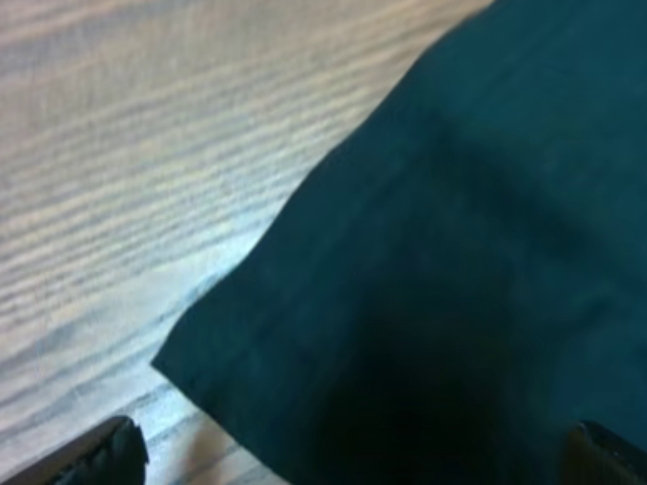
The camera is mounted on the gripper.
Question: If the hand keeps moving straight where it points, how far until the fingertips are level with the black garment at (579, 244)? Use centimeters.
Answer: 6.5 cm

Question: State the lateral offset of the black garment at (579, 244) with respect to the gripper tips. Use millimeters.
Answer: 63 mm right

